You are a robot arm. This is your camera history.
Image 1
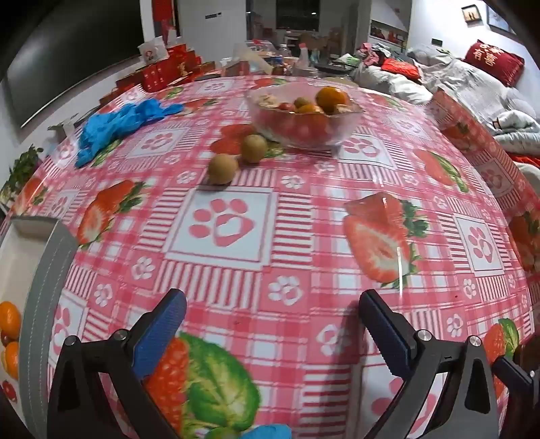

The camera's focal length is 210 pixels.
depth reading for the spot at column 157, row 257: 12.9 cm
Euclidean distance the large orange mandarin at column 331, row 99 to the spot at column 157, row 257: 22.9 cm
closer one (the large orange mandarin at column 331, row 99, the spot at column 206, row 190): the spot at column 206, row 190
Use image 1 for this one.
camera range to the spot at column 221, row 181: 16.2 cm
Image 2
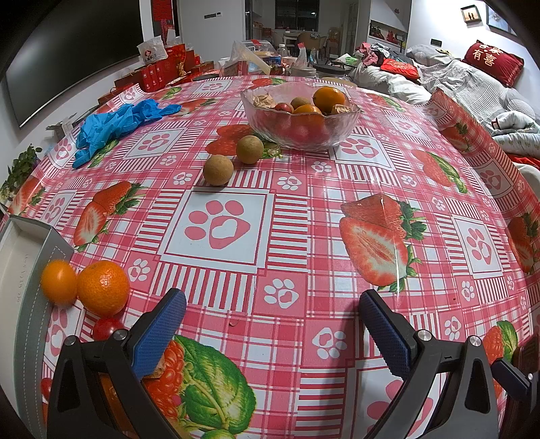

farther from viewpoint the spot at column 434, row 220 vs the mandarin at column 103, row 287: the spot at column 434, row 220
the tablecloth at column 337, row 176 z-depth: 17.8 cm
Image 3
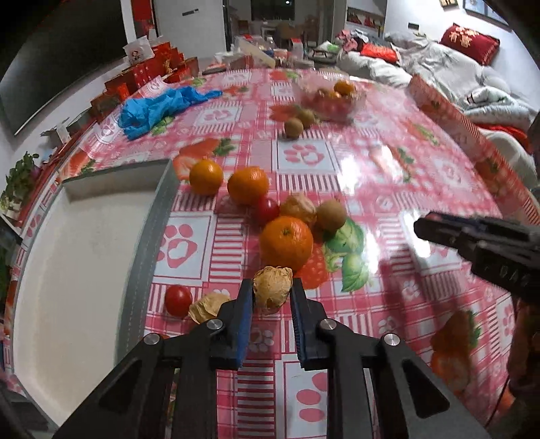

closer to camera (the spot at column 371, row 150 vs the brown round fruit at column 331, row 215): the brown round fruit at column 331, row 215
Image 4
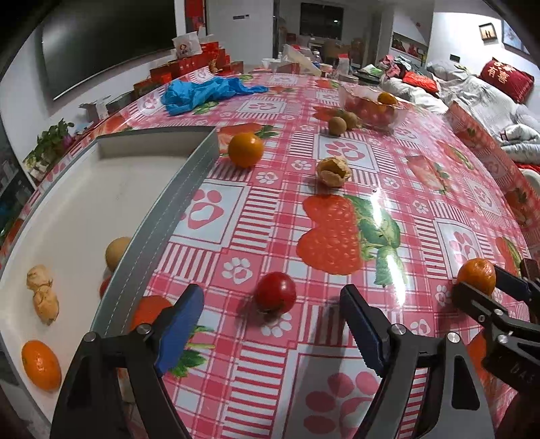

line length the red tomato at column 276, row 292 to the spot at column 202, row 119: 29.4 cm
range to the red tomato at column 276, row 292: 10.1 cm
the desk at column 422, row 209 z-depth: 16.8 cm
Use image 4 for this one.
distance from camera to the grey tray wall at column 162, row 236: 13.3 cm
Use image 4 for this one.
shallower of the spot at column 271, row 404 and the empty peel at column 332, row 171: the spot at column 271, row 404
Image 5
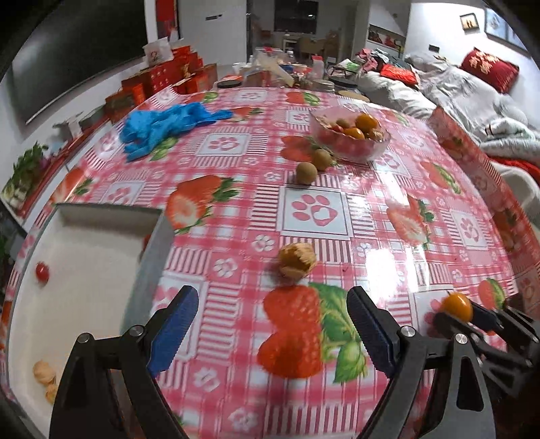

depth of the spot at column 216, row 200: 21.9 cm
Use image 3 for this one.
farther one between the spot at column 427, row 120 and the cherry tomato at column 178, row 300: the spot at column 427, row 120
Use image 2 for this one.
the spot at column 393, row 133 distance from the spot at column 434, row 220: 17.0 cm
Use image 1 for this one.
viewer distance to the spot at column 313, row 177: 17.6 cm
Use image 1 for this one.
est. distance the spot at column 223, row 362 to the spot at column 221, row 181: 13.1 cm
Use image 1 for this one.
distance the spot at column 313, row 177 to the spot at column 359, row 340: 13.5 cm
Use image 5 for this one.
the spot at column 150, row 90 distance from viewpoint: 128.1 cm
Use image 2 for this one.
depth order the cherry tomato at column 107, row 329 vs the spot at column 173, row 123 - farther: the spot at column 173, row 123
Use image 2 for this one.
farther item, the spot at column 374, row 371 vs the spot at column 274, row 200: the spot at column 274, row 200
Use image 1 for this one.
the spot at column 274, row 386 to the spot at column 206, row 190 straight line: 15.0 cm
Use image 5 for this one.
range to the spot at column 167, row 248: 17.4 cm
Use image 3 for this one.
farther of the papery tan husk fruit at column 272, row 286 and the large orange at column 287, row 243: the large orange
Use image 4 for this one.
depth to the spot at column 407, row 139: 26.5 cm
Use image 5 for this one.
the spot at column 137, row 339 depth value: 6.2 cm
